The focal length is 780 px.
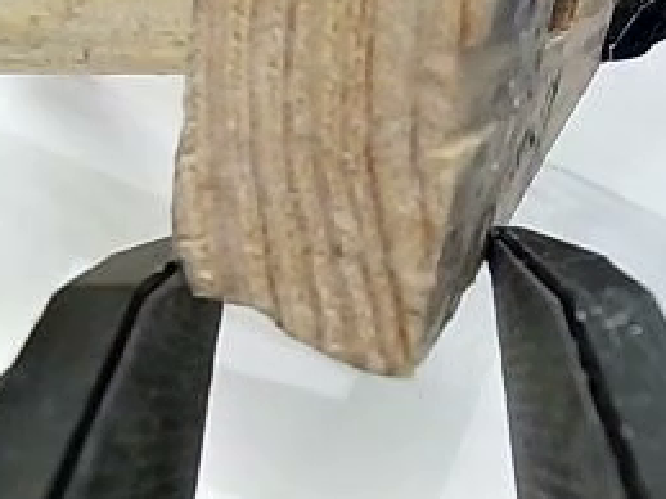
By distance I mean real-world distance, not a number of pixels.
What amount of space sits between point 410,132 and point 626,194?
1.292ft

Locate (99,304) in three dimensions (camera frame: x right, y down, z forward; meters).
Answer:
(-0.022, 0.005, 0.076)

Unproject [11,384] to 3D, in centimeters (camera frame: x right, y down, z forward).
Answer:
(-2.6, 1.1, 6.7)

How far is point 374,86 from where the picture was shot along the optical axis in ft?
0.239

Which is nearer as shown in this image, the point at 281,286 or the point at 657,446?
the point at 657,446

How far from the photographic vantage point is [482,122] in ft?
0.241

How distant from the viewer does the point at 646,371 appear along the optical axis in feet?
0.210

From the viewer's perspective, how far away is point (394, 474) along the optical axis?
0.242 meters

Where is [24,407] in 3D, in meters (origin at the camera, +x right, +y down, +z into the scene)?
(-0.024, 0.012, 0.064)

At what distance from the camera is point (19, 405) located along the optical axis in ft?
0.212

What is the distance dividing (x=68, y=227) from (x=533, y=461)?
229 mm

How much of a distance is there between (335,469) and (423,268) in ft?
0.563

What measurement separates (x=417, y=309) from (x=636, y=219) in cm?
36.7

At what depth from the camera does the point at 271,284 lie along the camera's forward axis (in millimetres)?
84

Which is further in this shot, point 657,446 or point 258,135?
point 258,135

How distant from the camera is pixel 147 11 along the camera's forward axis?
147mm

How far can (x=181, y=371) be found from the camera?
0.271ft

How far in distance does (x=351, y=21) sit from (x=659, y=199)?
415mm

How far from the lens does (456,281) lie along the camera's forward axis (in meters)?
0.087

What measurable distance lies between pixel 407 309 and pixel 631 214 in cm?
37.0

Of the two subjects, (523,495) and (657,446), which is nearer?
(657,446)
